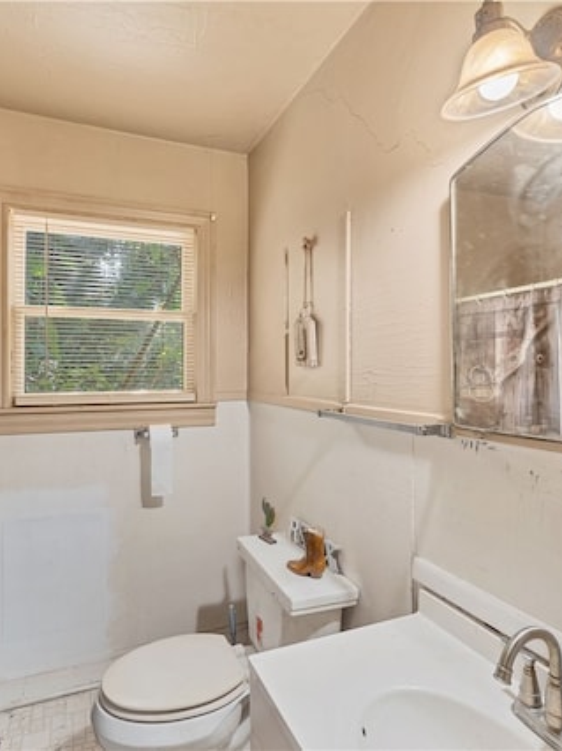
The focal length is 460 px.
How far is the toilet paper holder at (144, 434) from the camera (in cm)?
208.8
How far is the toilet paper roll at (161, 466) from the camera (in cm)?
204.5
